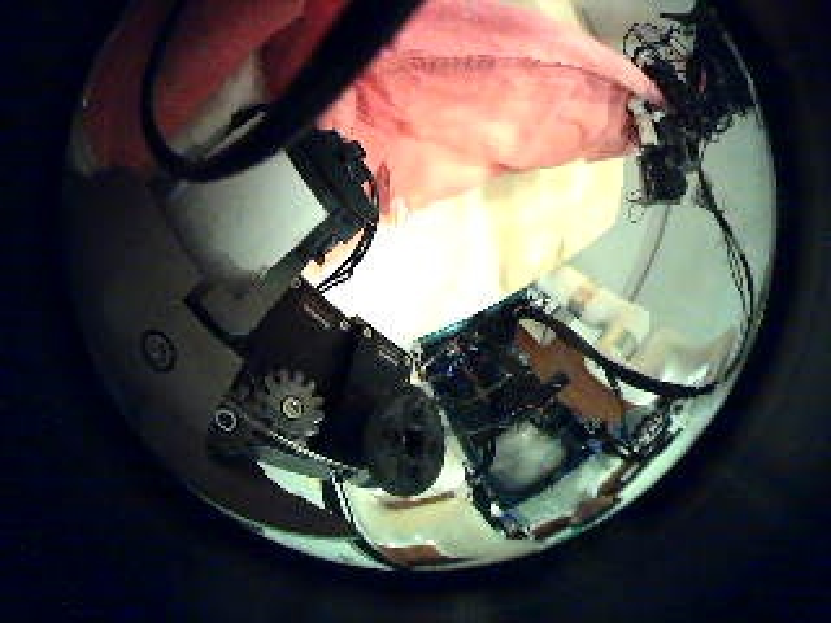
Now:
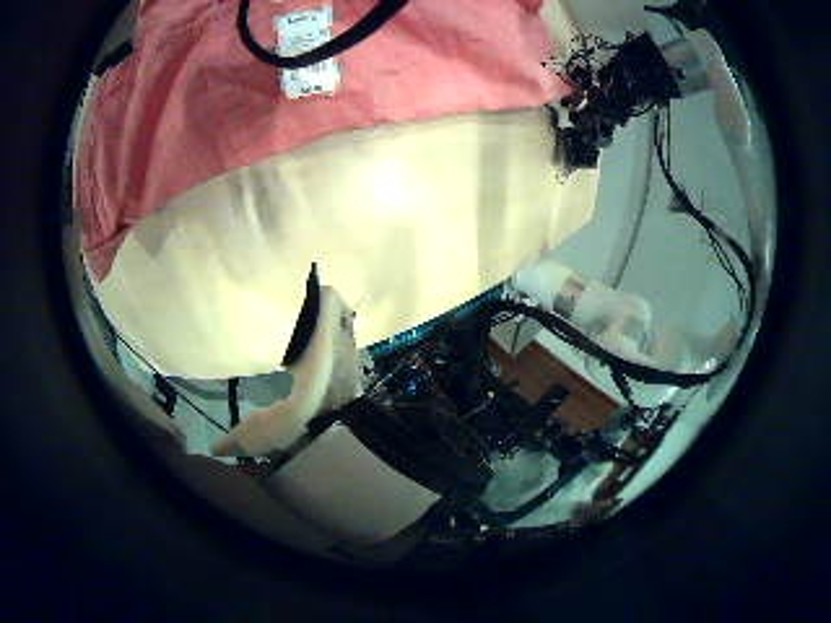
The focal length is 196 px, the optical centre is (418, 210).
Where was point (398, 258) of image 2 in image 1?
[445, 279]
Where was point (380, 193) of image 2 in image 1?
[432, 241]
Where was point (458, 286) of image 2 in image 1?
[488, 294]
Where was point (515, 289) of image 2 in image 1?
[539, 291]
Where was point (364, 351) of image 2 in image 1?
[416, 341]
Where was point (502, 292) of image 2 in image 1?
[527, 293]
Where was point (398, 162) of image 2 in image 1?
[444, 219]
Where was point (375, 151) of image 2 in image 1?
[428, 216]
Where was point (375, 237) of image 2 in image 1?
[429, 268]
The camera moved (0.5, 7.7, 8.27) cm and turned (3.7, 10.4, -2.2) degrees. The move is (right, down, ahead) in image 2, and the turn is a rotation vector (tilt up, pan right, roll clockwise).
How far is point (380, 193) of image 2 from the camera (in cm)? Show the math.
In image 1: (432, 241)
Lens distortion: small
With the camera's turn undone = (432, 241) rotated by (-3.7, -10.4, 2.2) degrees = (395, 254)
Disparity in y = 254 − 193 = 61 px
Pixels from centre = 254 − 210 = 44 px
Depth = (focal length × move down − pixels from centre × move ahead) / disparity = (196 × 7.7 − 44 × 8.27) / 61 = (1509.2 − 363.88) / 61 = 1145.32 / 61 = 18.8 cm
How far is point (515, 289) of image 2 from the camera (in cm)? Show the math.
In image 1: (539, 291)
Lens distortion: too large to triangulate
Depth by eye ≈ 41.1 cm
